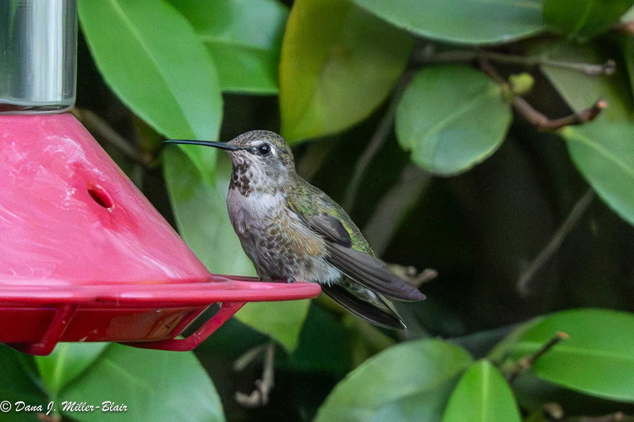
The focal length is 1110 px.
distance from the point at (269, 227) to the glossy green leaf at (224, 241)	6.2 centimeters.
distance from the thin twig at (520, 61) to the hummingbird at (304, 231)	14.1 centimeters.
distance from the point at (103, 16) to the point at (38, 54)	5.5 centimeters.
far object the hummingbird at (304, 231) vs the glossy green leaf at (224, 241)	The glossy green leaf.
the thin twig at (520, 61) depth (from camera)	42.7 centimeters.
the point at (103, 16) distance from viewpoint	36.6 centimeters.
